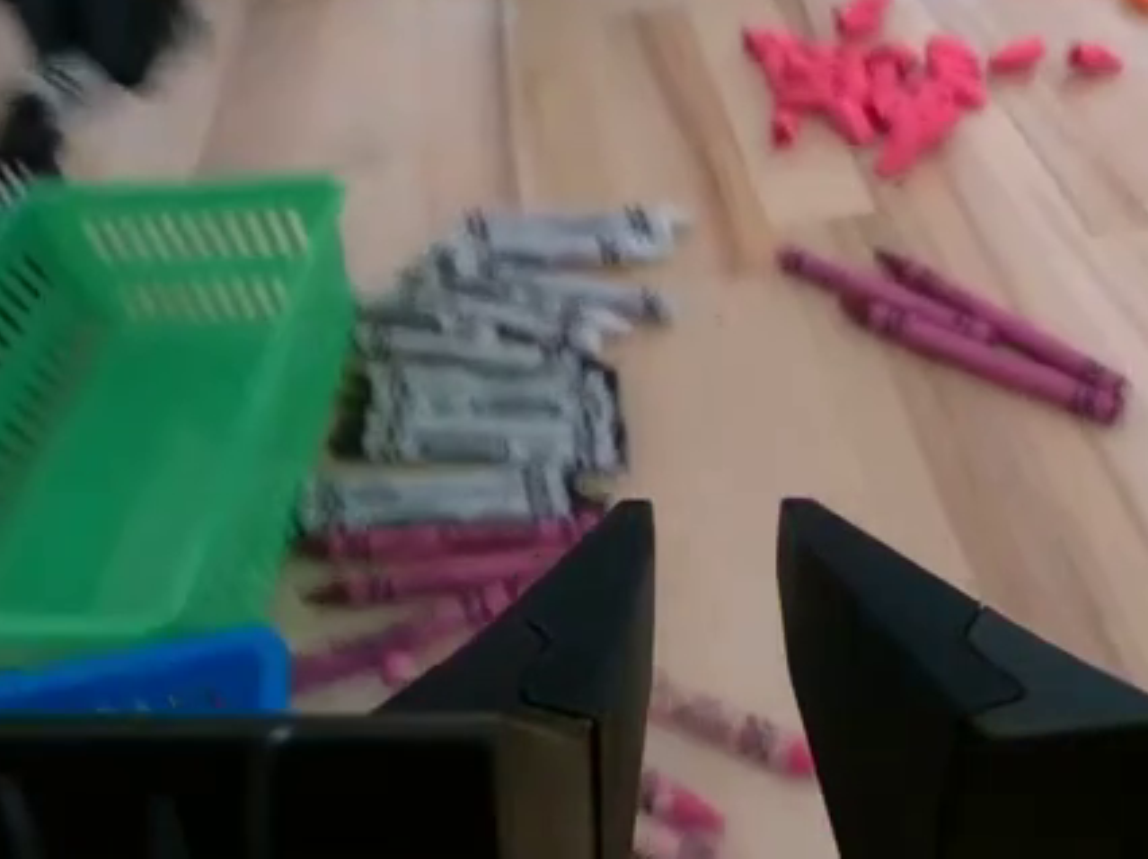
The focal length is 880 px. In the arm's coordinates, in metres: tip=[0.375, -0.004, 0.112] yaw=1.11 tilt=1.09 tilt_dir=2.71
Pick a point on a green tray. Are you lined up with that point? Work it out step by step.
Green tray: at (41, 402)
Going straight down, the gripper lands at: (717, 811)
Error right in the picture ≈ -0.208 m
Error up in the picture ≈ 0.121 m
Picture right, in the arm's axes = (cos(yaw), sin(yaw)) = (cos(1.11), sin(1.11)) = (0.445, 0.896)
Picture up, in the arm's axes = (-sin(yaw), cos(yaw)) = (-0.896, 0.445)
Move = error right * picture right + error up * picture up = -0.208 * (0.445, 0.896) + 0.121 * (-0.896, 0.445) = (-0.201, -0.133) m
Goal = tip + move = (0.375, -0.004) + (-0.201, -0.133) = (0.174, -0.137) m
Length of the move = sqrt((-0.201)^2 + (-0.133)^2) = 0.241 m
Lined up (within 0.02 m)? 0.241 >= 0.02, so no
